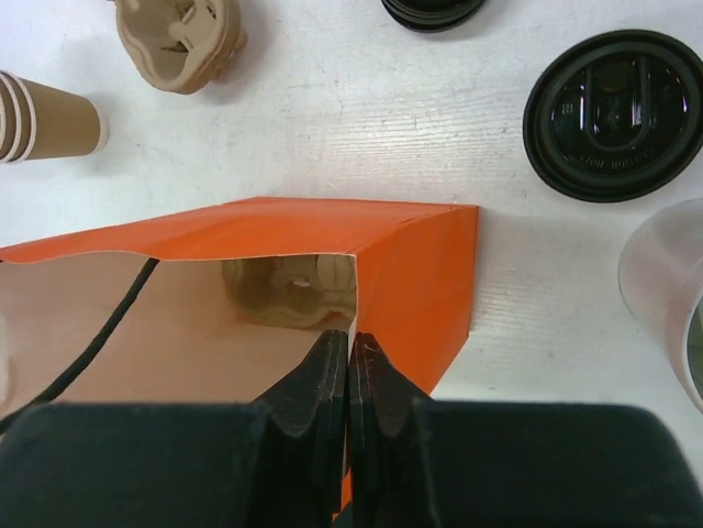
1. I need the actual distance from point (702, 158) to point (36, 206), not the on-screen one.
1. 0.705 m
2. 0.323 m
1
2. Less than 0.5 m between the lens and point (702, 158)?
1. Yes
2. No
1
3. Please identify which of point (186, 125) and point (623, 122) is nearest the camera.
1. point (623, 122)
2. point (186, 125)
1
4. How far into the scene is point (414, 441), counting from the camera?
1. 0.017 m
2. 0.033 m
2
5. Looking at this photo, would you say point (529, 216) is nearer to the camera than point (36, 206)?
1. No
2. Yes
2
